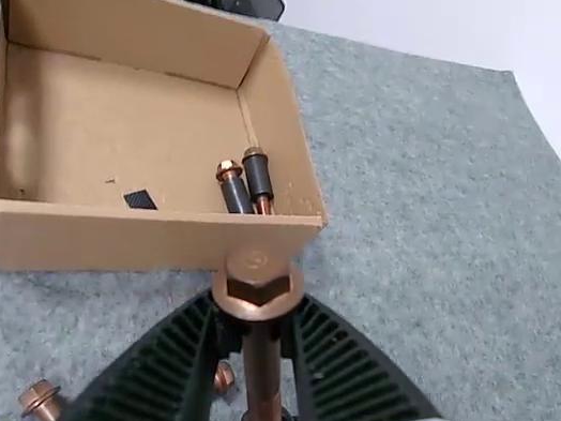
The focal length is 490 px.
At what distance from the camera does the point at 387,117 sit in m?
0.508

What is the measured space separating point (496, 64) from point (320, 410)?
0.664m

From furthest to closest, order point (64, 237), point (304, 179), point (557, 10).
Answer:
1. point (557, 10)
2. point (304, 179)
3. point (64, 237)

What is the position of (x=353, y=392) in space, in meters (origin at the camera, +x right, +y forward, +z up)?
(0.013, 0.089, -0.033)

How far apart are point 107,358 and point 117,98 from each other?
189 millimetres

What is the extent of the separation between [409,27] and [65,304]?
65.8 centimetres

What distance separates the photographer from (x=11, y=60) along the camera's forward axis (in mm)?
334

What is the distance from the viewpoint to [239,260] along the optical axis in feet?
0.387

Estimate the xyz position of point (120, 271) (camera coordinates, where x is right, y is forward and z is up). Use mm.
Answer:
(-99, 298, -38)

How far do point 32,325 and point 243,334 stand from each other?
196 millimetres

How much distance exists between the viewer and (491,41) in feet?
2.121

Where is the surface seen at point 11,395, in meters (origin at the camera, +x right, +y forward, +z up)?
(-0.135, 0.242, -0.093)

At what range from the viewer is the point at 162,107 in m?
0.370

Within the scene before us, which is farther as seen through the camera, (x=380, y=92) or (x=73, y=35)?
(x=380, y=92)

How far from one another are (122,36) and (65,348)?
21.3 centimetres

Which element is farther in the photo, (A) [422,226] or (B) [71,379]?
(A) [422,226]

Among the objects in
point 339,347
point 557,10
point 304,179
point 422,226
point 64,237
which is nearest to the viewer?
point 339,347

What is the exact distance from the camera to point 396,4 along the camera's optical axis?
2.491 ft

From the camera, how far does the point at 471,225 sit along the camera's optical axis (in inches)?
18.23

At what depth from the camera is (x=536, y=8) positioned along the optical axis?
0.593 m

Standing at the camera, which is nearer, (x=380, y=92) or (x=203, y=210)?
(x=203, y=210)

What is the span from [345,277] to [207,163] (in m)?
0.136

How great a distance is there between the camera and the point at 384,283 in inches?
15.09
